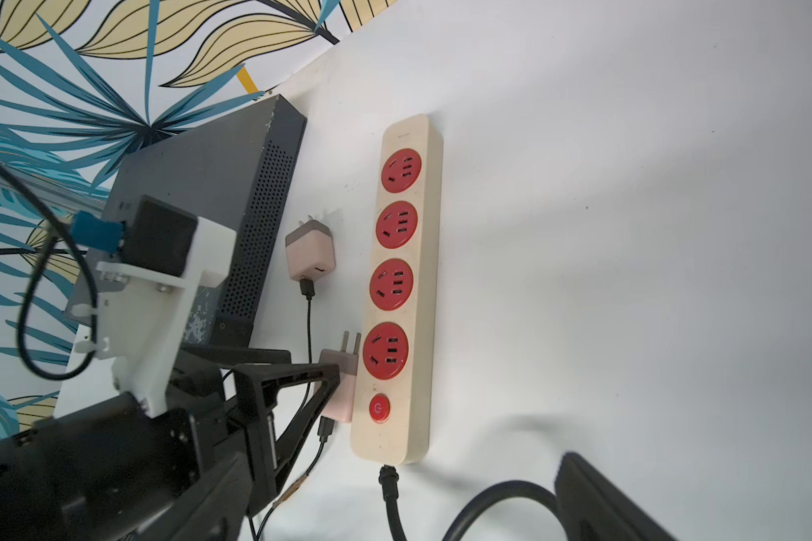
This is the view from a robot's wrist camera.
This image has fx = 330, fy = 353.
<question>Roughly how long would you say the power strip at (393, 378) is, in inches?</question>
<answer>9.7</answer>
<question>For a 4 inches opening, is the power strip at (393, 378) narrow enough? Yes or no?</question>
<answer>yes</answer>
